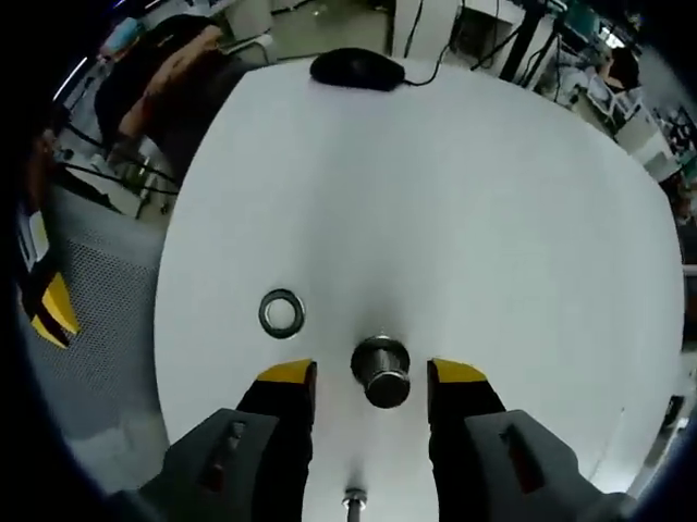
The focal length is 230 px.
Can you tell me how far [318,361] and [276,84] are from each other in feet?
1.038

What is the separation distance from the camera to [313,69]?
19.7 cm

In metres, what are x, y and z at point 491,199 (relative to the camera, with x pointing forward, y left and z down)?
(0.171, -0.109, -0.052)

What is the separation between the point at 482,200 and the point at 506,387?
156mm

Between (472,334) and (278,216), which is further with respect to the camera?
(278,216)

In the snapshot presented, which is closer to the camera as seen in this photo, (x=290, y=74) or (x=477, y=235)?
(x=477, y=235)

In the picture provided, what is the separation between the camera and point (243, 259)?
0.164 metres

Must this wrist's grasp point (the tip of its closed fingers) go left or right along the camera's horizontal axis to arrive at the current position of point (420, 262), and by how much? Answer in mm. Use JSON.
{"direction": "right", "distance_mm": 29}

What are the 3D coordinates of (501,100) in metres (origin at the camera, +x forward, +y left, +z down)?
(0.204, -0.177, -0.206)

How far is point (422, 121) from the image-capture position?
0.627 feet

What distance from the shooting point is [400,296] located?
0.156 m

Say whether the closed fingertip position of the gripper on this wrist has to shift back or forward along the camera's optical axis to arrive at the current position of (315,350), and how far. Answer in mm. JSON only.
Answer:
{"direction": "forward", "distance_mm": 21}

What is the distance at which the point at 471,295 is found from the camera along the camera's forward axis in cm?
15.4

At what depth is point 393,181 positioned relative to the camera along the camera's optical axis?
0.576 ft

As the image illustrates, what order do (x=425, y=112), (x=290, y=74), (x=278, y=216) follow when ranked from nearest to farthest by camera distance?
1. (x=278, y=216)
2. (x=425, y=112)
3. (x=290, y=74)

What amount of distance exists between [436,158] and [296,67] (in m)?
0.239

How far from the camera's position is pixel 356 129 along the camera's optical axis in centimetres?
18.9

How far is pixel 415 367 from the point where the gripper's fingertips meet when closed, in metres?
0.035

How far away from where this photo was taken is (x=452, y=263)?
0.523 ft

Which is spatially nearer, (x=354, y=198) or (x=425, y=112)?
(x=354, y=198)

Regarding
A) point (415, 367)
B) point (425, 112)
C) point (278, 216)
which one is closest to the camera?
point (415, 367)

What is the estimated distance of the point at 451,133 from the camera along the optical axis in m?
0.187

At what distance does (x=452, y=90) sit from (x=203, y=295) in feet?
1.108

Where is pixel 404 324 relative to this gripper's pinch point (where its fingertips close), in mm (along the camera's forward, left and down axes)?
(23, -16, -11)

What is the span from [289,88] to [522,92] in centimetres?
33.0

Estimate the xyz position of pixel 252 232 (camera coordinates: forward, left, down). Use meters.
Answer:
(0.169, 0.090, -0.022)

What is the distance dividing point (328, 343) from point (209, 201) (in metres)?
0.169
